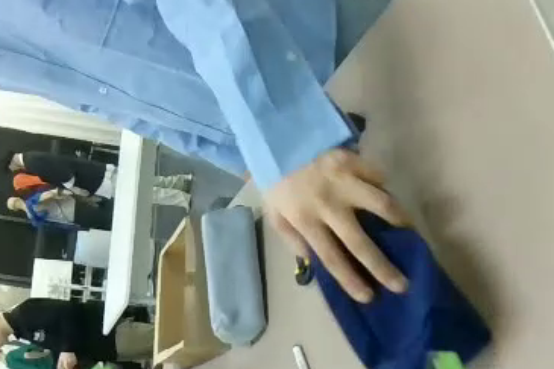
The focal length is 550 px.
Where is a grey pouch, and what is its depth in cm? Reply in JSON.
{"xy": [229, 234], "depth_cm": 84.0}
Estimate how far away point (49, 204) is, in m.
4.508
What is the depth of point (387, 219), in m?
0.447
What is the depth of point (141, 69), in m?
0.750
